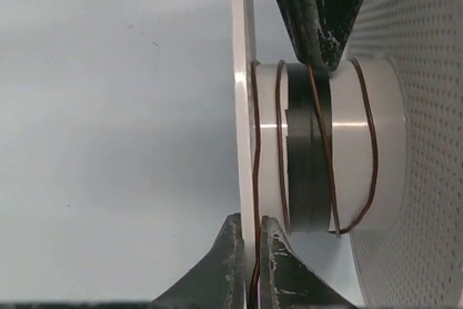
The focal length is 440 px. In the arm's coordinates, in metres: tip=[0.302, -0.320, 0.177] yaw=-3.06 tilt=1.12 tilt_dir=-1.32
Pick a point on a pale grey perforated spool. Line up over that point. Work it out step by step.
Pale grey perforated spool: at (420, 20)
Going straight down, the gripper lands at: (335, 240)
Gap right in the picture ≈ 0.060 m
Gap up in the picture ≈ 0.075 m
Picture right, in the arm's axes = (cos(yaw), sin(yaw)) = (cos(-3.06), sin(-3.06)) = (-0.997, -0.082)
Picture up, in the arm's axes = (-sin(yaw), cos(yaw)) = (0.082, -0.997)
Move = gap right × picture right + gap up × picture up = 0.060 × (-0.997, -0.082) + 0.075 × (0.082, -0.997) = (-0.054, -0.080) m
New position = tip + move = (0.302, -0.320) + (-0.054, -0.080) = (0.248, -0.400) m
Distance to move = √((-0.054)² + (-0.080)²) = 0.097 m
Lined up already (within 0.02 m)? 0.097 ≥ 0.02, so no
